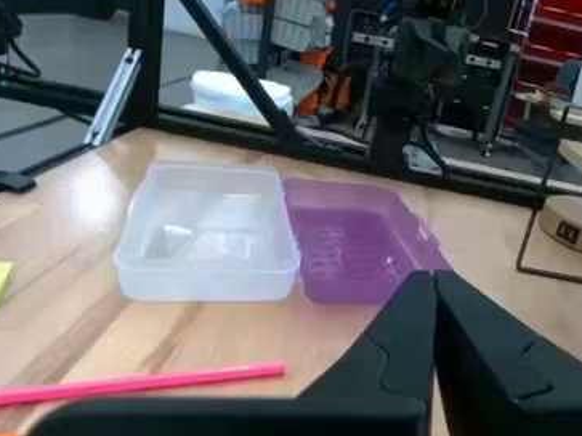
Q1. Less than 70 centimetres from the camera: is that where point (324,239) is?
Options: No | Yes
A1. Yes

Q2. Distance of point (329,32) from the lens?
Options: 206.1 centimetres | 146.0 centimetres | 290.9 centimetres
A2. 290.9 centimetres

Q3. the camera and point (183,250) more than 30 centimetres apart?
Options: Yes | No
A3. Yes

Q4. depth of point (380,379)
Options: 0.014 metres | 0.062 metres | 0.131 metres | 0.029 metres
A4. 0.062 metres

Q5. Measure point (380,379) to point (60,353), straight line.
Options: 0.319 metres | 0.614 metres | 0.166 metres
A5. 0.319 metres

